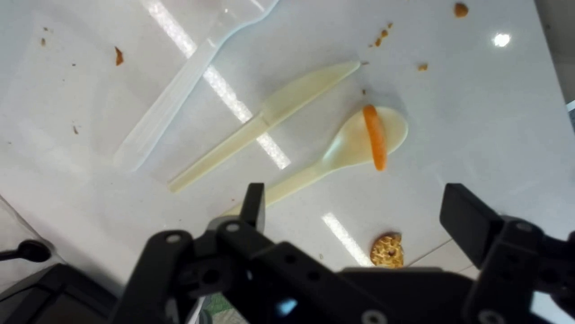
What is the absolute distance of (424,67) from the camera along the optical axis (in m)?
0.193

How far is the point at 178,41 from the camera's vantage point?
0.182m

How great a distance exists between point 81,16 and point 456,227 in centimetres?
21.6

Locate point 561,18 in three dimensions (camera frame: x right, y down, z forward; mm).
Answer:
(151, -81, 184)

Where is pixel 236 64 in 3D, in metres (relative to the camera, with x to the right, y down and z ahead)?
(-0.031, -0.056, 0.189)

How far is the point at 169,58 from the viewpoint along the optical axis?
18.6cm

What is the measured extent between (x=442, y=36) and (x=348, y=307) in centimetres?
17.0

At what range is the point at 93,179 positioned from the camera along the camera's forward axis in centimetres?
22.1

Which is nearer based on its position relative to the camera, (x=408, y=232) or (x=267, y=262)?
(x=267, y=262)

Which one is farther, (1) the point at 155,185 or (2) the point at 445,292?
(1) the point at 155,185

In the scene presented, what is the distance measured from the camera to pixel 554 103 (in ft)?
0.677

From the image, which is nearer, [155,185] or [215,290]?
[215,290]

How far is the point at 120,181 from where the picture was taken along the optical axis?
0.223 m

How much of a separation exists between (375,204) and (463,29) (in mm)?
123

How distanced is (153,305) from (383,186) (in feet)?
0.594

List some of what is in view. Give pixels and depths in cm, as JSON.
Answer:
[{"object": "pale cream spoon", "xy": [309, 175], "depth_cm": 22.3}, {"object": "white fork", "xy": [170, 99], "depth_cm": 19.6}, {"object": "pale knife", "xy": [265, 117], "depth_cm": 20.3}]

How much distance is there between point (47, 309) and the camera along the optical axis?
21.8 centimetres

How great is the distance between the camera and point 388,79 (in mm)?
196
